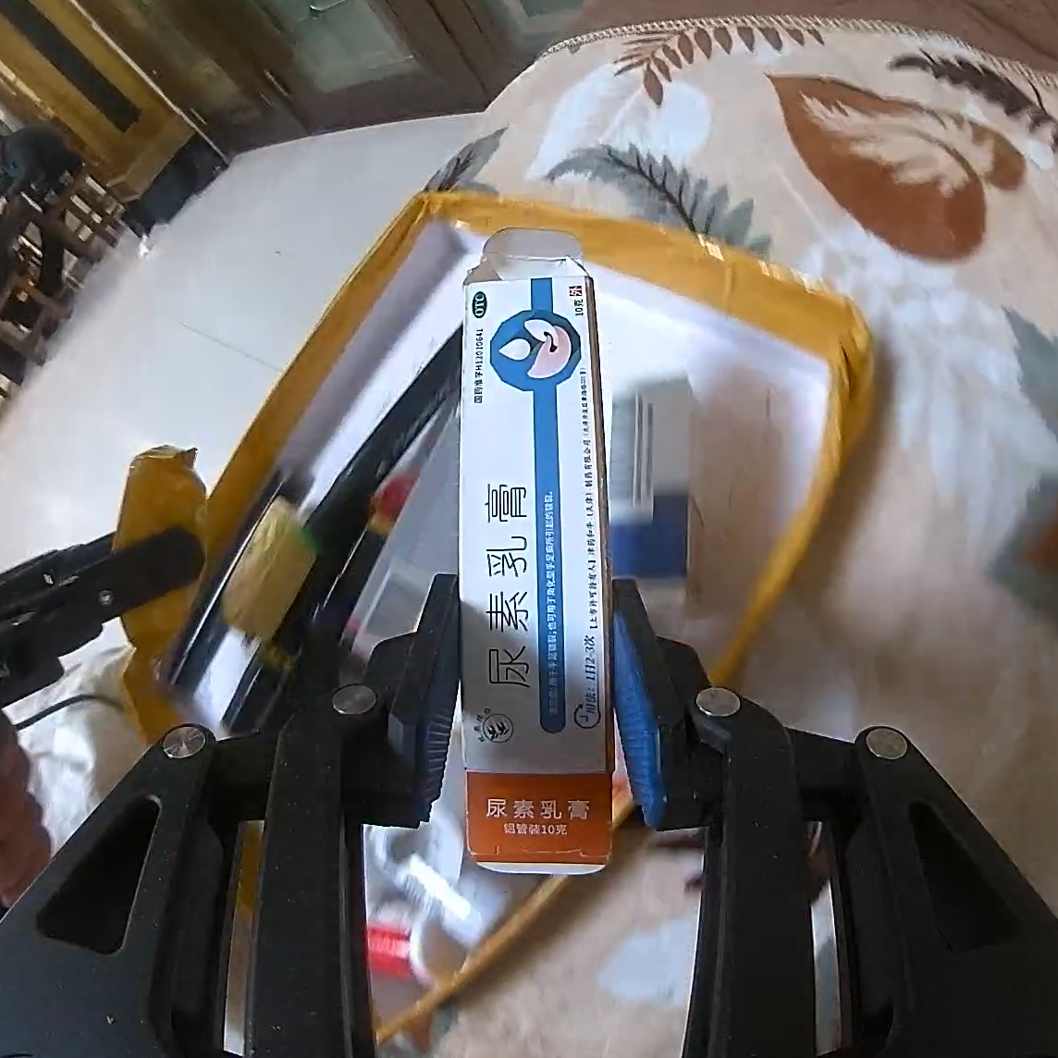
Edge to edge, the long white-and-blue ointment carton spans 2.9 cm.
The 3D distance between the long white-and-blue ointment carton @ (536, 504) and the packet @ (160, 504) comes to 13.1 cm.
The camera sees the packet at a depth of 15.8 cm.
